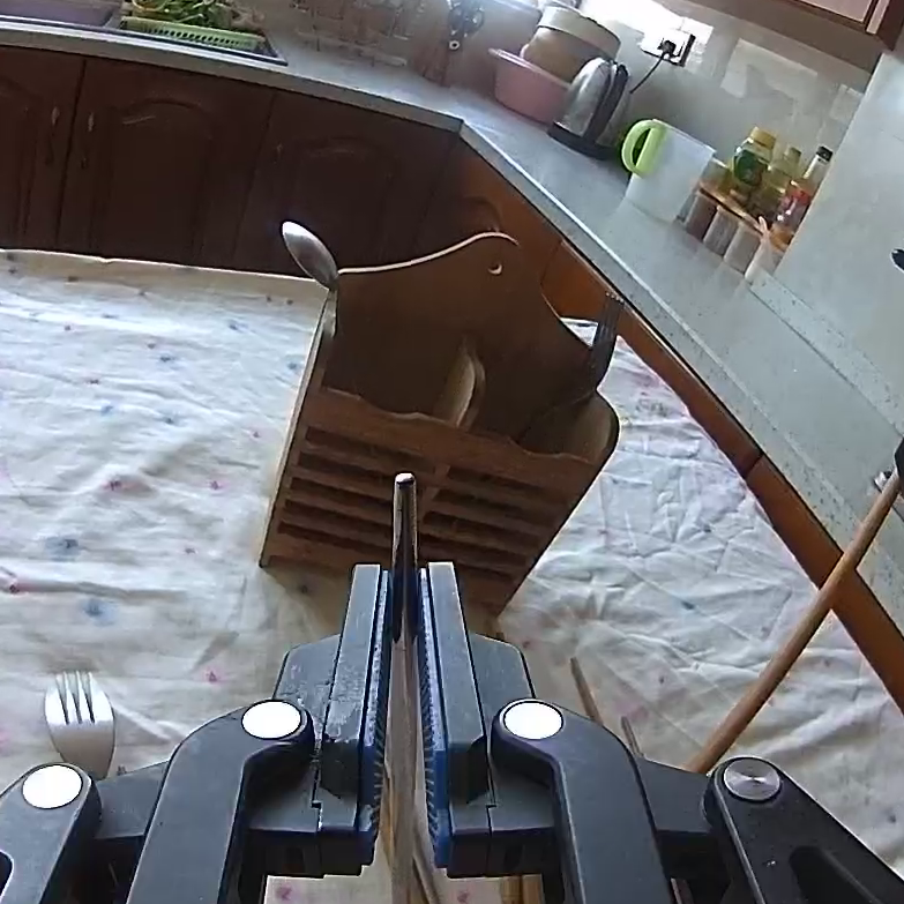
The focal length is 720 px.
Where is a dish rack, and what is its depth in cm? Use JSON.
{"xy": [445, 356], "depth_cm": 36.0}
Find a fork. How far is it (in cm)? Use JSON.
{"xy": [80, 715], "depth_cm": 24.9}
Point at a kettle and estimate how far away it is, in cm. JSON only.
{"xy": [592, 95], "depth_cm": 139.4}
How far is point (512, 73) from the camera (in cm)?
159.8
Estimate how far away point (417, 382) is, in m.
0.365
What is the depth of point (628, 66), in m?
1.647
